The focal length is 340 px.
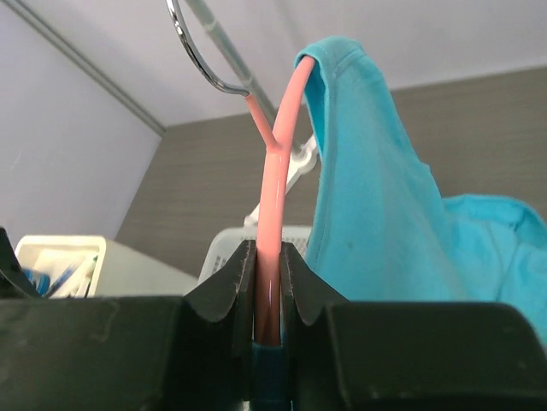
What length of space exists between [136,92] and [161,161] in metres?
0.21

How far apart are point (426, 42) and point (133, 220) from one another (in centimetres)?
83.0

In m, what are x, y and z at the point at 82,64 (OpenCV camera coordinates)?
(-0.507, -0.369, 0.872)

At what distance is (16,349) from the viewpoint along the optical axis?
0.101 ft

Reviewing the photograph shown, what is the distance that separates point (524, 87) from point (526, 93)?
0.01 metres

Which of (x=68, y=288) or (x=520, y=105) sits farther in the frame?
(x=520, y=105)

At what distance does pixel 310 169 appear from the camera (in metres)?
0.72

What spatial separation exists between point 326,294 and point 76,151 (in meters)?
0.97

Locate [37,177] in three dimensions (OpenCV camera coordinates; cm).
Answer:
(-57.3, -6.6, 79.8)

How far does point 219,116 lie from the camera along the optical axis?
97.5 cm

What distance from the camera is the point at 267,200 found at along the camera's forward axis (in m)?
0.13

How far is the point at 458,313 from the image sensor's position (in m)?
0.03

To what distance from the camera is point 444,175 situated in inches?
22.61

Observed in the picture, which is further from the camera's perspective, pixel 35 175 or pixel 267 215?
pixel 35 175

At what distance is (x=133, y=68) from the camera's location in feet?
2.88

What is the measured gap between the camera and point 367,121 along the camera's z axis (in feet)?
0.74

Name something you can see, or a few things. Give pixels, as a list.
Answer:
- shirt (376,223)
- pink hanger (272,214)

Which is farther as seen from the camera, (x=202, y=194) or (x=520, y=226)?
(x=202, y=194)
